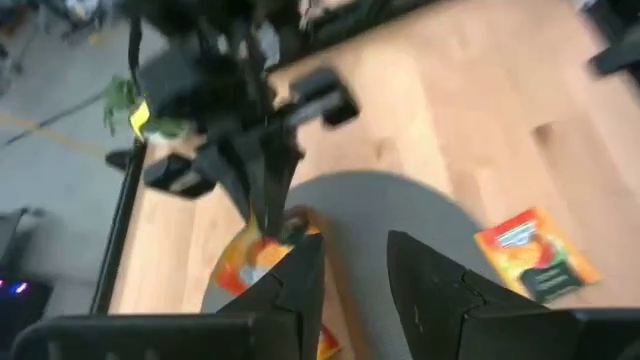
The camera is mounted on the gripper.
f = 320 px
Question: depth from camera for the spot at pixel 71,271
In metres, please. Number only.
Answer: 2.07

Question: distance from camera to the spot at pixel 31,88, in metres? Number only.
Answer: 3.98

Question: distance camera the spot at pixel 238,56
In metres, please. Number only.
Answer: 0.25

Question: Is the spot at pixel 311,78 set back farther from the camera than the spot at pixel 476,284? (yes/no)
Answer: yes

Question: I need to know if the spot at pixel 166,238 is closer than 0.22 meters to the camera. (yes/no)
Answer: no

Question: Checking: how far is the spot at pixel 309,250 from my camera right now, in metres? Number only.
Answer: 0.09

